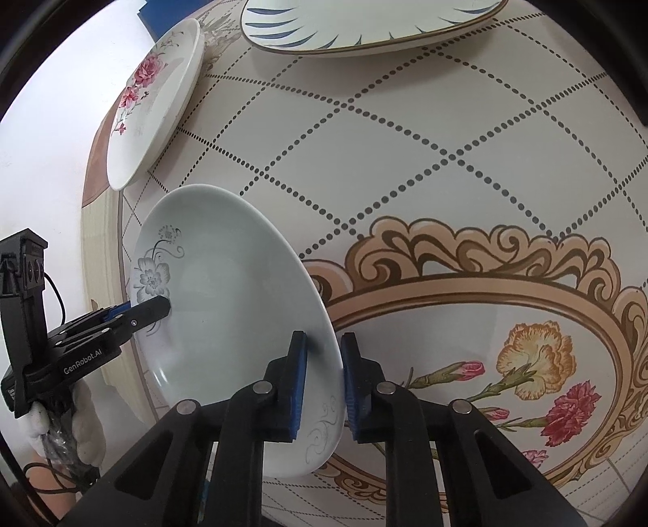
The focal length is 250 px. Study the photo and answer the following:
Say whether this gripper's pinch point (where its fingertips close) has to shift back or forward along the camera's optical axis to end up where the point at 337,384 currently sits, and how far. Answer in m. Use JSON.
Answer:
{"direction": "back", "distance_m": 0.034}

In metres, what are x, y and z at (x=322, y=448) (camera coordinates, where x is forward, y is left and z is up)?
(0.106, 0.000, -0.088)

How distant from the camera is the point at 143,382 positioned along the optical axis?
0.290 meters

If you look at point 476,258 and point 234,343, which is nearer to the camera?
point 476,258

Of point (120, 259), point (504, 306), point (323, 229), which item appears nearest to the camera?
point (504, 306)

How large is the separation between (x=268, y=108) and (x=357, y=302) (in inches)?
5.11

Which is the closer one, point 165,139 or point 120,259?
point 165,139

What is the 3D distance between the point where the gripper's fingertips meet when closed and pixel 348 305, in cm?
2.5

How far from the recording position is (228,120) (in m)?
0.145

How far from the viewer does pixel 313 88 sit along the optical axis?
0.378ft

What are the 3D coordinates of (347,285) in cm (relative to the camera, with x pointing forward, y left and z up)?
(12.4, -1.3, -0.5)

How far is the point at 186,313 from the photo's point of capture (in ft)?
0.566

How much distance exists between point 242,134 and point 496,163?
14.9 cm

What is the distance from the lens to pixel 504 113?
0.246 ft

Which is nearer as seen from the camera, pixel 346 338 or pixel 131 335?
pixel 346 338

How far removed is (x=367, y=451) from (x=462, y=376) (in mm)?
81

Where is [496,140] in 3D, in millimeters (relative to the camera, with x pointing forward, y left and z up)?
(81, -80, 62)

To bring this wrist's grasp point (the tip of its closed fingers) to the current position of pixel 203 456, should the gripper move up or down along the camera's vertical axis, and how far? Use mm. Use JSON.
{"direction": "down", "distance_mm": 18}

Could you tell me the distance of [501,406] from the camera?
93mm

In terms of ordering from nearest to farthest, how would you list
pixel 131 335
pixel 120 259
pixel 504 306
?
pixel 504 306 < pixel 131 335 < pixel 120 259

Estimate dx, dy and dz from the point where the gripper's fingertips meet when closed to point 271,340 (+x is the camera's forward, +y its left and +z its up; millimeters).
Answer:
(7, 30, 0)

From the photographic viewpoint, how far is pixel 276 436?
61 millimetres

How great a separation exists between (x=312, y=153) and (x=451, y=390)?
144mm

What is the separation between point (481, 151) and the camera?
0.086 m

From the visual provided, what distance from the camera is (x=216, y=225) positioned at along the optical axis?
13.4cm

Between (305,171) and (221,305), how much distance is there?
0.098 metres

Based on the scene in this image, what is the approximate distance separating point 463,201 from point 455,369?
7.9 centimetres
